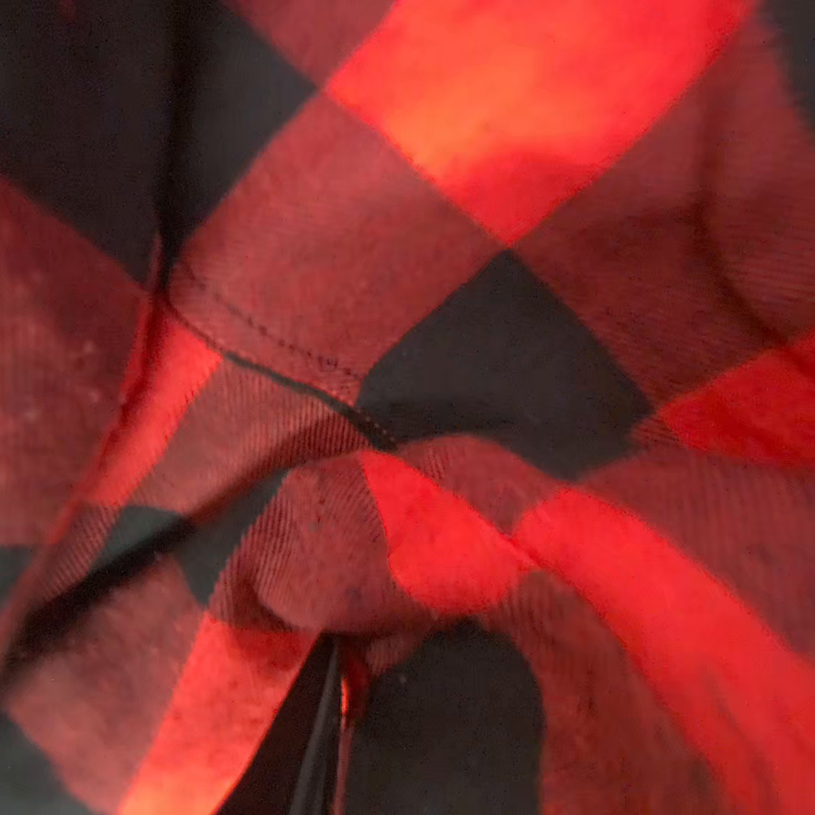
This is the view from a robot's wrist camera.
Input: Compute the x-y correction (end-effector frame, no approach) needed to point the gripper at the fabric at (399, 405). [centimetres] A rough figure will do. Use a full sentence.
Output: In the wrist camera view, aligning the jaws with the fabric takes a move of 0 centimetres to the right and 5 centimetres up.
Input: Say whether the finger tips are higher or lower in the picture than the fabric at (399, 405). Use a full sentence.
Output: The finger tips are lower in the picture.
